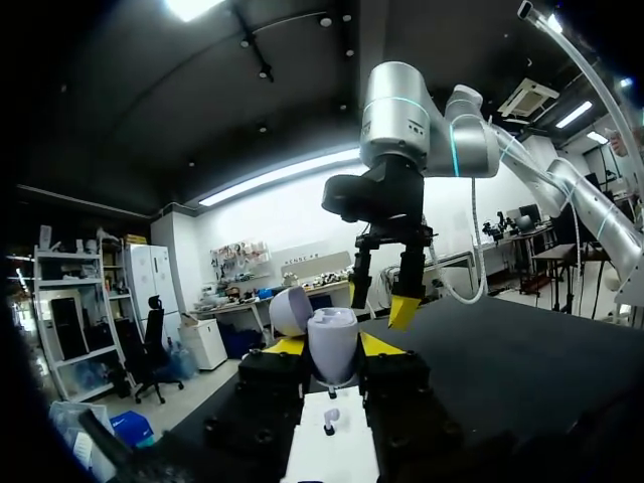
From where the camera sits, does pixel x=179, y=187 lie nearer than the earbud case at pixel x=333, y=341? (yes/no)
no
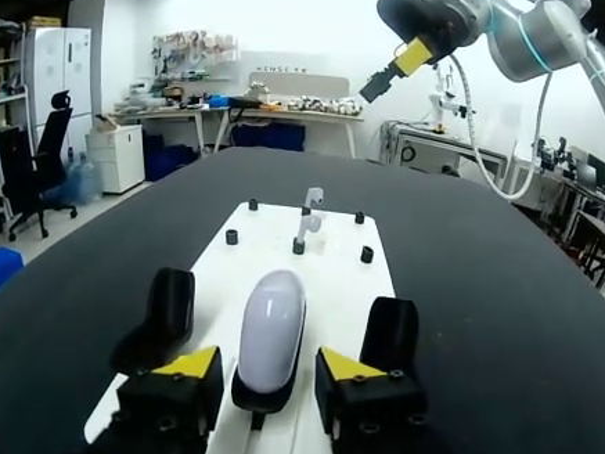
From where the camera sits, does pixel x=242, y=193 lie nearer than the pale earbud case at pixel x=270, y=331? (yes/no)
no
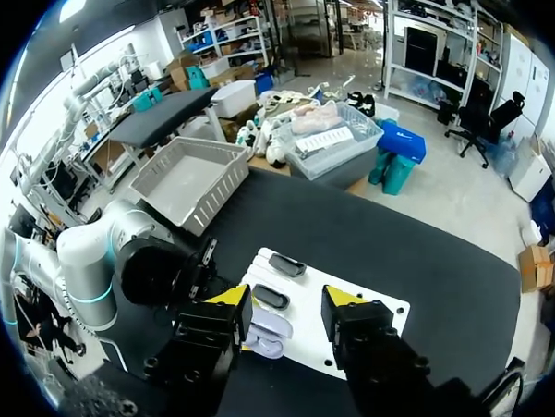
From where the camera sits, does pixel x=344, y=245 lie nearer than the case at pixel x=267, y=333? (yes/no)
no
